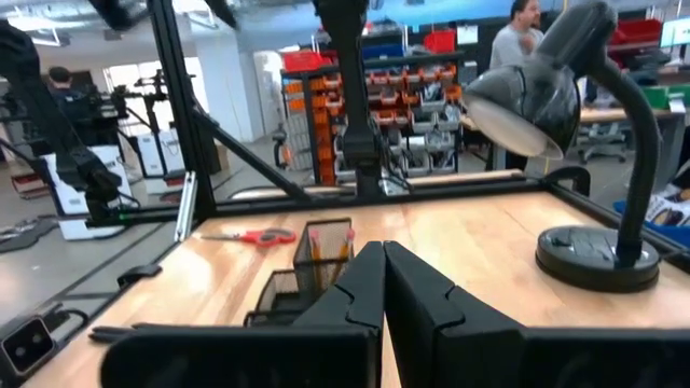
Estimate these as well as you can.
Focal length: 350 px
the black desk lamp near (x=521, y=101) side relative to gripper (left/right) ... right
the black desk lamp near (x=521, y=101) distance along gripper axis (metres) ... 0.26
